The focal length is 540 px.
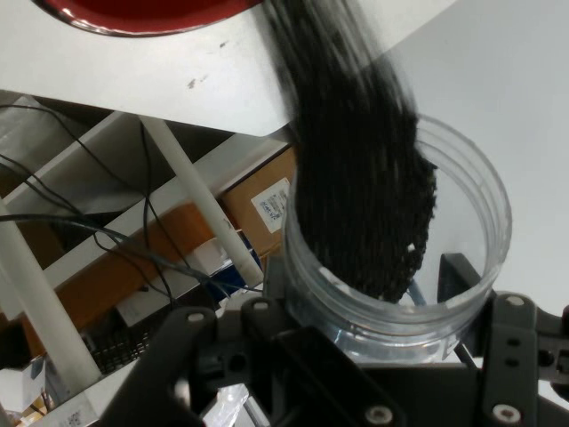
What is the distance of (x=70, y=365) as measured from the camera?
60.2 cm

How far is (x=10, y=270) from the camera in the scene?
64.1 centimetres

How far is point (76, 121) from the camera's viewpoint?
56.82 inches

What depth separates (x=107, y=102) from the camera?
37.0 centimetres

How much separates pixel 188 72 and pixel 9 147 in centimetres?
117.1

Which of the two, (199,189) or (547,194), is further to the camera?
(199,189)

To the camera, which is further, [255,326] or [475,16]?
[475,16]

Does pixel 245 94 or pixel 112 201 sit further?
pixel 112 201

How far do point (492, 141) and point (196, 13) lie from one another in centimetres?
73.3

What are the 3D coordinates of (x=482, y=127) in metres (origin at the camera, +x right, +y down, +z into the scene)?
(0.312, -0.135, 0.858)

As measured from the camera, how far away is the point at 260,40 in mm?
420

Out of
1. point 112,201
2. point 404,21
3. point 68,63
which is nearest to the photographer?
point 68,63

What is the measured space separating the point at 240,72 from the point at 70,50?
0.178 meters

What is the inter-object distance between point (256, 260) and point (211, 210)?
279 millimetres

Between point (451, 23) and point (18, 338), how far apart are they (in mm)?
1306

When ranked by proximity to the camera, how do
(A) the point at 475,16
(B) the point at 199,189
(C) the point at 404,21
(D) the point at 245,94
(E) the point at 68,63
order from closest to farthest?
(E) the point at 68,63 → (D) the point at 245,94 → (C) the point at 404,21 → (A) the point at 475,16 → (B) the point at 199,189

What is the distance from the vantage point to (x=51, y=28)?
27.2 cm

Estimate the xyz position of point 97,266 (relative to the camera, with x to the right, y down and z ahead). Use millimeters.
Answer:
(-417, 120, 1201)

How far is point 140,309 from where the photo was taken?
124.1 centimetres

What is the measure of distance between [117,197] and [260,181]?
0.572 meters

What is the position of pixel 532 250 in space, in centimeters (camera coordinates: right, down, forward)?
(39.9, 6.1, 87.7)

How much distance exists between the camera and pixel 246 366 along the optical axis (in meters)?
0.138

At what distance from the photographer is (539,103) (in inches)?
32.80
